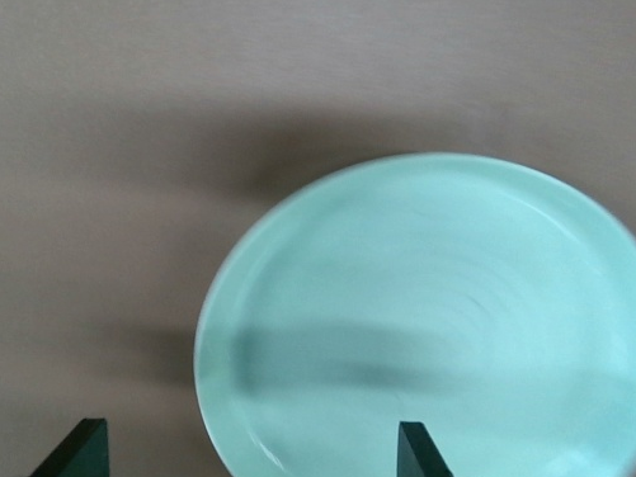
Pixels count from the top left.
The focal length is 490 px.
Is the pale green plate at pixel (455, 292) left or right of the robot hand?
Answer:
right
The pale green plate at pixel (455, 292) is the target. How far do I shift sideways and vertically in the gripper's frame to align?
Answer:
7.8 cm to the right; 4.1 cm up
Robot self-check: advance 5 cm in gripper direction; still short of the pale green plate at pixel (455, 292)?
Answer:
no
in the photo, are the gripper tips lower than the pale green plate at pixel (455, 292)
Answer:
yes
